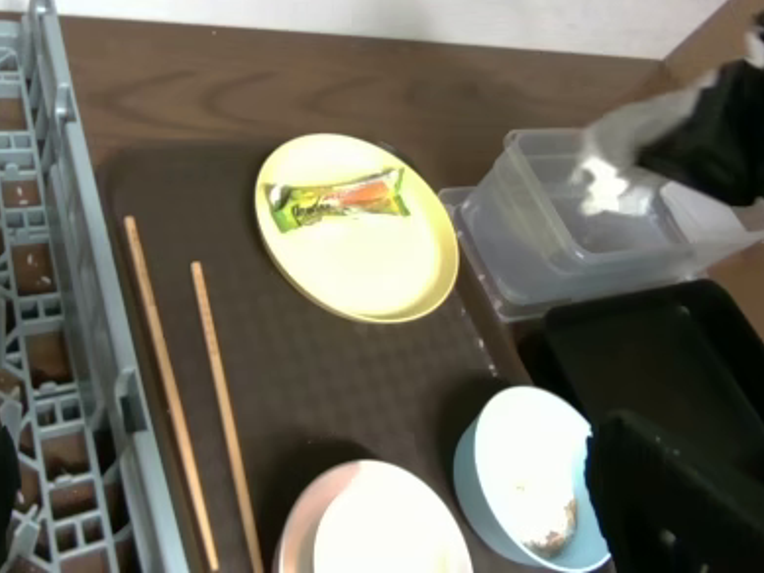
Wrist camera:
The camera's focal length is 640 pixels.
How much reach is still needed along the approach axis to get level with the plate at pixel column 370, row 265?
39cm
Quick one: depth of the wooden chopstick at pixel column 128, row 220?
46cm
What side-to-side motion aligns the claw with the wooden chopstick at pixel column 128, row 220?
left 12cm
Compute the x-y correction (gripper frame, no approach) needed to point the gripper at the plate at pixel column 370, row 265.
right 6cm, then down 19cm
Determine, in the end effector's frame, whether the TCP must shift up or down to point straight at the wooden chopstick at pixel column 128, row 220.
down
